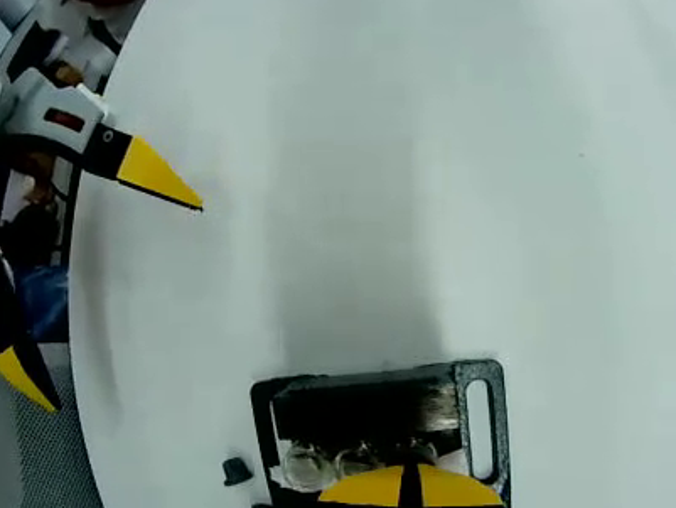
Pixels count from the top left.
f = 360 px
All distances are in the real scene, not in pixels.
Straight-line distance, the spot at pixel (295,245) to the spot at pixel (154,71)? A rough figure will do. Approximately 0.24m.
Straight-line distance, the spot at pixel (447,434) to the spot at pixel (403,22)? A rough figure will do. Approximately 0.27m.
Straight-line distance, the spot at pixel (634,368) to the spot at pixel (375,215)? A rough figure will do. Approximately 0.18m.
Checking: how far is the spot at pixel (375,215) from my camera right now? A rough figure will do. It's roughly 0.20m from the lens.
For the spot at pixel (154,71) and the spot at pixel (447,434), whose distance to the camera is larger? The spot at pixel (154,71), by depth.
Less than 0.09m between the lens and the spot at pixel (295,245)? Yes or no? No.
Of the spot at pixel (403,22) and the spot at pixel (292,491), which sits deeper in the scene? The spot at pixel (403,22).
